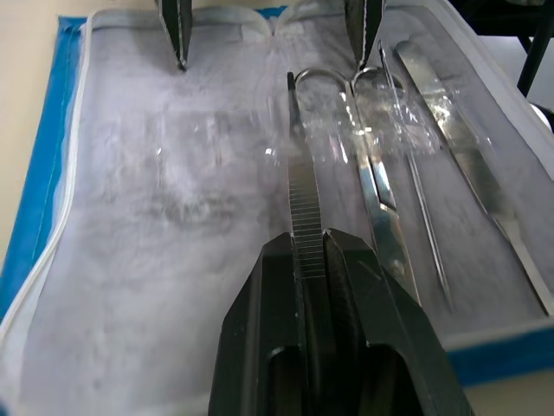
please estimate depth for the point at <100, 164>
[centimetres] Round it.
approximately 12 cm
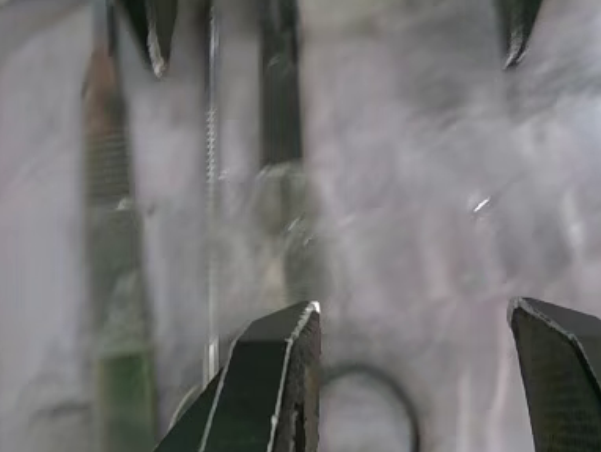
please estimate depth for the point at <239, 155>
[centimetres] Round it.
approximately 13 cm
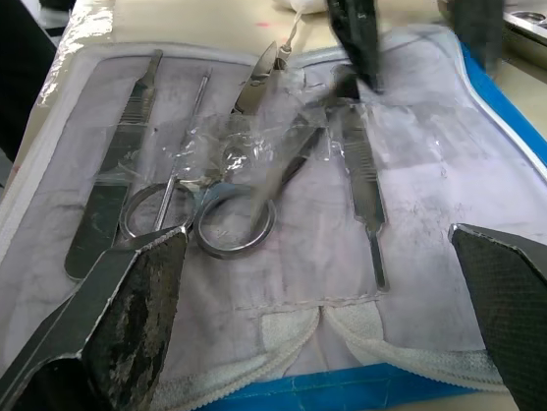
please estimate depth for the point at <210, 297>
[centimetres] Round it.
approximately 9 cm
